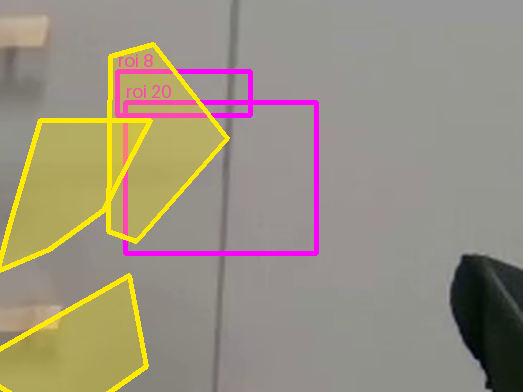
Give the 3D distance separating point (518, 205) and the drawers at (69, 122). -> Around 376 millimetres.
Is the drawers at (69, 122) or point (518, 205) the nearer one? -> The drawers at (69, 122).
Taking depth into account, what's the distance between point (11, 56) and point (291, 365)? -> Around 366 millimetres.
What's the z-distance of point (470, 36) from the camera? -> Around 665 millimetres.
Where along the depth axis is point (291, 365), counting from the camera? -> Around 753 millimetres.
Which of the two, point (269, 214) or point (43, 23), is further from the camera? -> Point (269, 214).
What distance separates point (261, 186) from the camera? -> Around 673 millimetres.
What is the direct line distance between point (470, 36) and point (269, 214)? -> Around 193 millimetres.
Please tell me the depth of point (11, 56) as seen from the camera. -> Around 585 millimetres.
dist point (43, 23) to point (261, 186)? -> Around 210 millimetres.
